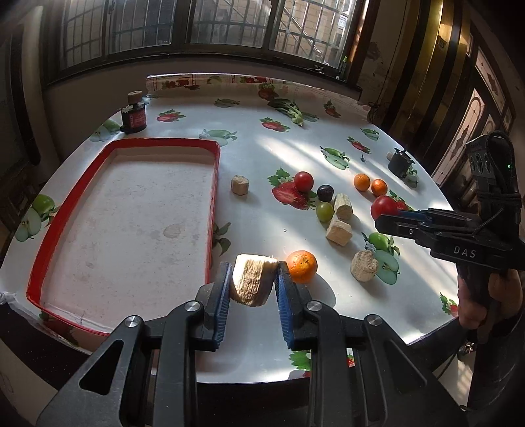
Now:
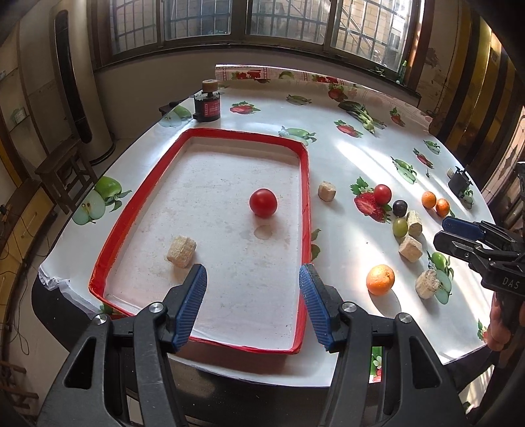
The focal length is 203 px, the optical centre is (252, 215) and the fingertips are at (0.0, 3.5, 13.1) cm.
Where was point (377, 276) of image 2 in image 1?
[293, 263]
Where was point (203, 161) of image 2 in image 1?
[123, 171]
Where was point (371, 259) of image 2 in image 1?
[290, 247]
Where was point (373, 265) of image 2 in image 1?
[290, 252]
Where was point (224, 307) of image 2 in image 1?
[136, 306]
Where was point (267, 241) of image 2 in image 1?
[175, 239]
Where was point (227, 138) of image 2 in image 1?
[146, 146]
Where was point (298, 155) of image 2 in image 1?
[213, 154]
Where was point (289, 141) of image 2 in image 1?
[204, 142]
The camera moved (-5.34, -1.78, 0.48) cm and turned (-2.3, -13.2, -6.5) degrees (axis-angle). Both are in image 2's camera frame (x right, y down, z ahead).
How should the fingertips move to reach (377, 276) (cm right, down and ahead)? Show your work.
In image 1: (293, 263)
Lens distortion: too large to triangulate
Estimated depth ~ 17.7 cm
Right of the camera ~ 13.2 cm
Down from the camera ~ 6.4 cm
From the fingertips = (right, down, depth) - fingertips = (13.2, 6.4, 17.7) - (0.0, 3.5, 13.1) = (13.2, 2.9, 4.6) cm
Between the fingers? no
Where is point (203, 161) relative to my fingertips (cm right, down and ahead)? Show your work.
In image 1: (123, 171)
Lens distortion: too large to triangulate
Estimated depth ~ 30.6 cm
Right of the camera ~ -7.7 cm
Down from the camera ~ -8.5 cm
From the fingertips = (right, down, depth) - fingertips = (-7.7, -8.5, 30.6) - (0.0, 3.5, 13.1) = (-7.7, -12.0, 17.5) cm
Between the fingers? no
